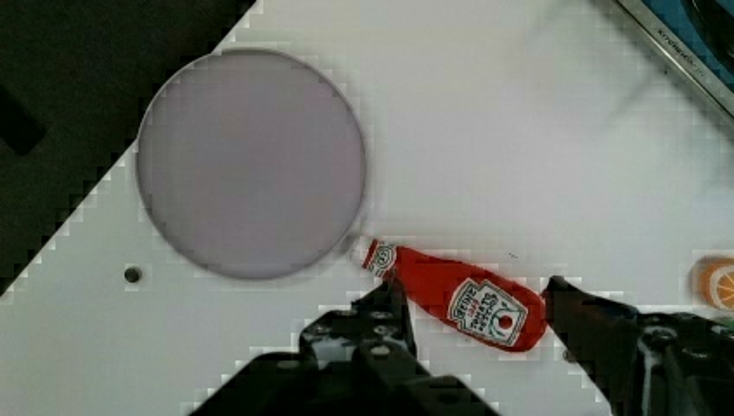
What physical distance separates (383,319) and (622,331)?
60 mm

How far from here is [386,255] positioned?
1.775 ft

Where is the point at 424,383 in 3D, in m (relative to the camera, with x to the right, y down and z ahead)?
(0.008, 0.031, 0.091)

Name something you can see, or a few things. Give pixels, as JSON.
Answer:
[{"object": "glossy red ketchup", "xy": [456, 297]}]

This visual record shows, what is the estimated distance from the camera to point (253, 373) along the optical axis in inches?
4.04

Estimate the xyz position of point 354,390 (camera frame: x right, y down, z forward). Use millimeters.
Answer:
(-4, 36, 102)

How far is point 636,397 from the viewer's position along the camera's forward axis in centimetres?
12.6

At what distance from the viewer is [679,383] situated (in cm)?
10.8

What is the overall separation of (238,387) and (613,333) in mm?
96

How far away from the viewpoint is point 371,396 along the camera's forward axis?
9.5 centimetres

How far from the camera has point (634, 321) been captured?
0.430 feet

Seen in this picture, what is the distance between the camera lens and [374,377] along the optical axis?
0.327 feet

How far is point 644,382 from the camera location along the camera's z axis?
12.2 centimetres
